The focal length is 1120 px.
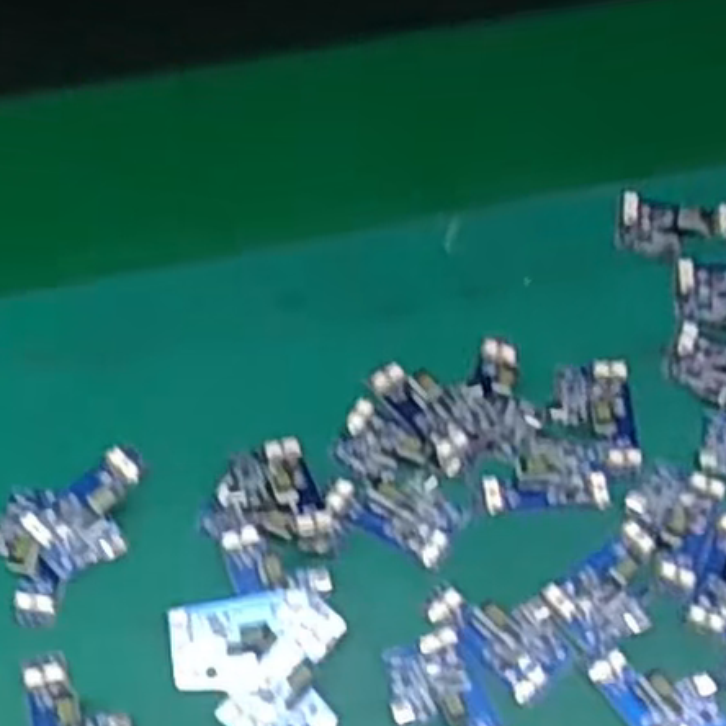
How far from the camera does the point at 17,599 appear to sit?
0.433m

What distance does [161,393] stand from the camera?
19.32 inches

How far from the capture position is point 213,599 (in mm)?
439

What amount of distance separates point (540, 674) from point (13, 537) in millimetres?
218

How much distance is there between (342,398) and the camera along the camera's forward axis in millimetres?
494

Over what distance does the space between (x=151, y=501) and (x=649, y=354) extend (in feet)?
0.767

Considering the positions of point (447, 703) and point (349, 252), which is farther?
point (349, 252)

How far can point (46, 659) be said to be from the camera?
420 mm

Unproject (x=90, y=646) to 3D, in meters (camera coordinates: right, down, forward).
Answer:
(-0.107, 0.112, 0.426)

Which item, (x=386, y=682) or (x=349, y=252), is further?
(x=349, y=252)

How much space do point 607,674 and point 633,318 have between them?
178mm

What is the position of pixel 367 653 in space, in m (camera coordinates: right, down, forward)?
(0.001, 0.114, 0.428)

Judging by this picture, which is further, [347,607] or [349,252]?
[349,252]

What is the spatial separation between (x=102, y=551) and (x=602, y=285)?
264 mm

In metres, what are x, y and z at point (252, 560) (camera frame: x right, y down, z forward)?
(-0.045, 0.081, 0.448)

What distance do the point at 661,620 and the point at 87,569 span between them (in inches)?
9.16

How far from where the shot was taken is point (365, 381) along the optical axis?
499 millimetres

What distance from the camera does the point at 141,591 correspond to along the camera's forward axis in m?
0.440

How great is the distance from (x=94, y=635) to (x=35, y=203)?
0.299 meters

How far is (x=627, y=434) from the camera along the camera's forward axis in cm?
49.2

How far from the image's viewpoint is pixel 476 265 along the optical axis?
0.543 m
